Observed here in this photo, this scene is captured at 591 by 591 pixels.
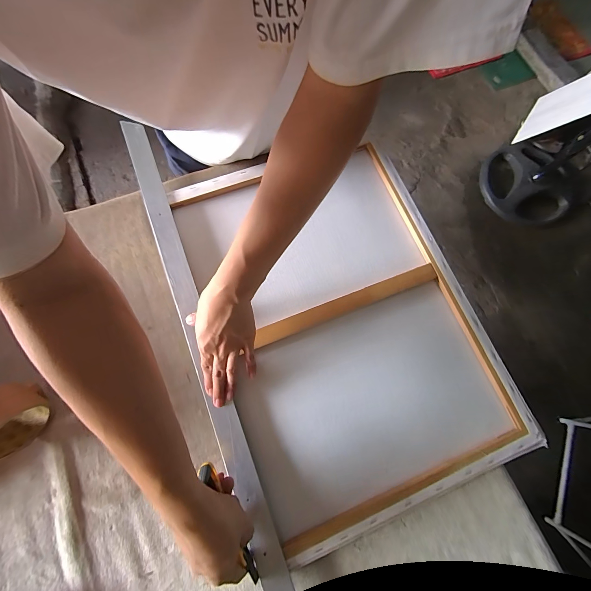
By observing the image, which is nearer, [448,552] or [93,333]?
[93,333]

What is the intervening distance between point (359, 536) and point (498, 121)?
2018mm

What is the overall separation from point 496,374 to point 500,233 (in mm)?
1251

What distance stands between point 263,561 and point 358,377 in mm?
274

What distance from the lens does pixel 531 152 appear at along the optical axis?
147.9 cm

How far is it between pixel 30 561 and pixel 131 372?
36.8 centimetres

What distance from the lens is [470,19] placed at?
178 millimetres

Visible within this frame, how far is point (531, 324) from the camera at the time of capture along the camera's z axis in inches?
50.63

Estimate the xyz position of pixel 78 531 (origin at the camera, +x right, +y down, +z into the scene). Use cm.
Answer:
(-29.3, 31.9, 38.0)

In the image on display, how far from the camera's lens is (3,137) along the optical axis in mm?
179

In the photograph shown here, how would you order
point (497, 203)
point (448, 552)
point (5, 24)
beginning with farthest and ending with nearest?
point (497, 203)
point (448, 552)
point (5, 24)

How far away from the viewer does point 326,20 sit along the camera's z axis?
190 millimetres

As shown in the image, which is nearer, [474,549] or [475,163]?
[474,549]

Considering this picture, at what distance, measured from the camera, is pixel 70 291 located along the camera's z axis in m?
0.230

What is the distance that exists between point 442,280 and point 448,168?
1.294 m

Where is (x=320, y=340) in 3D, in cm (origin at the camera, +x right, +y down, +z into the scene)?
(4.2, 7.6, 46.9)

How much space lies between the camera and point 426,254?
1.627ft

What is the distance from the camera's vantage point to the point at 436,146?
59.86 inches

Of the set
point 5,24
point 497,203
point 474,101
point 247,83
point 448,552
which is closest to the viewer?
point 5,24

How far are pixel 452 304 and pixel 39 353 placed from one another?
53.4 cm

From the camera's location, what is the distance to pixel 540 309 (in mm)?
1299

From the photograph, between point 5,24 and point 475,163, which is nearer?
point 5,24

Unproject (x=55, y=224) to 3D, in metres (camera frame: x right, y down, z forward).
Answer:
(-0.175, -0.052, 0.205)
